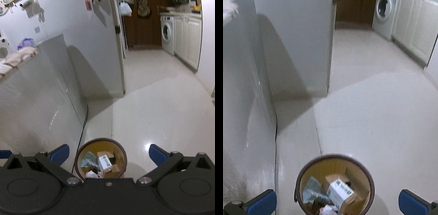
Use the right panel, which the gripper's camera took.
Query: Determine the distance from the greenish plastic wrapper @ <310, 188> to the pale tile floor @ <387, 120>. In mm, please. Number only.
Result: 742
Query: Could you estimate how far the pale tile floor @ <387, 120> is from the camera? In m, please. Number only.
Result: 1.140
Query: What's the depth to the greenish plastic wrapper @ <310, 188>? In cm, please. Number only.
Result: 56.6
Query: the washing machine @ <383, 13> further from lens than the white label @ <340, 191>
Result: Yes.
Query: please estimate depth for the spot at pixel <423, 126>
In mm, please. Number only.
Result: 1126
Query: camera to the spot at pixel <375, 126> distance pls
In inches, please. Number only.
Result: 43.1
